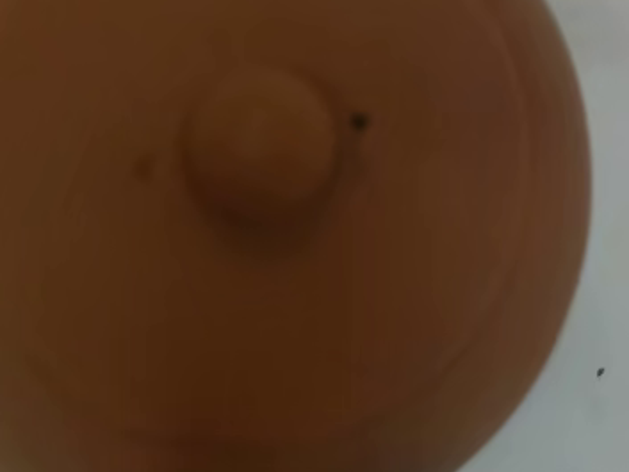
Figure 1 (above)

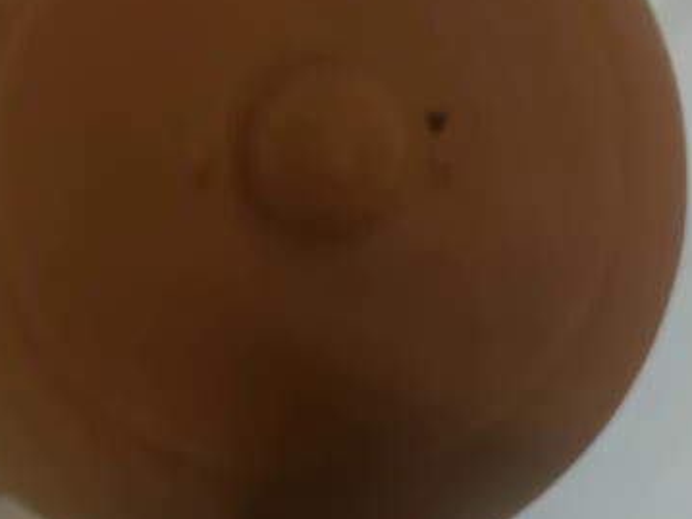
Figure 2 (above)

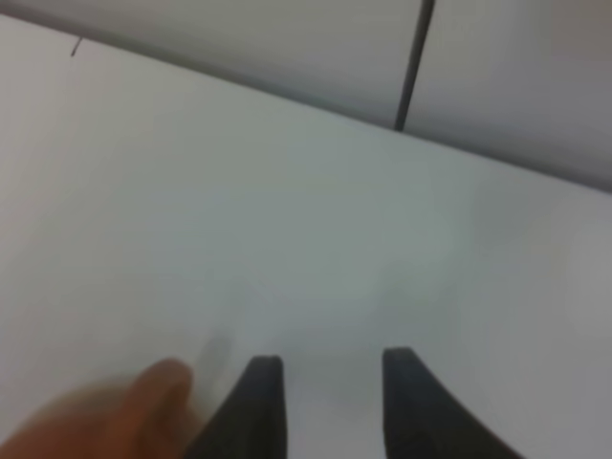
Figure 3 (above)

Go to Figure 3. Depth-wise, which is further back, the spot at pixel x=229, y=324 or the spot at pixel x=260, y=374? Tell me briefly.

The spot at pixel x=229, y=324, I'd say.

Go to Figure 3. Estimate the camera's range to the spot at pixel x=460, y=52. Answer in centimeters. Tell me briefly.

Around 27.0cm.

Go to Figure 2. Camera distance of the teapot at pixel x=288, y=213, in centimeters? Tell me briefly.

14.0cm.

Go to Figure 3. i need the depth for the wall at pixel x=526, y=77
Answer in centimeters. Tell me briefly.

About 27.1cm.

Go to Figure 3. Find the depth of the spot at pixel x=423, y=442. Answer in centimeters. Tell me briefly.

The spot at pixel x=423, y=442 sits about 8.5cm away.

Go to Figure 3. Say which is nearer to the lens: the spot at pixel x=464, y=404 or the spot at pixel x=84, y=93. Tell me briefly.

The spot at pixel x=464, y=404, I think.

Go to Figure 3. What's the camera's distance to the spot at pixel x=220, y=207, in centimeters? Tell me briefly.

28.6cm, roughly.

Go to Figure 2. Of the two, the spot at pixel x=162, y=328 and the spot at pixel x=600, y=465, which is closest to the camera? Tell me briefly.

The spot at pixel x=162, y=328 sits closer.

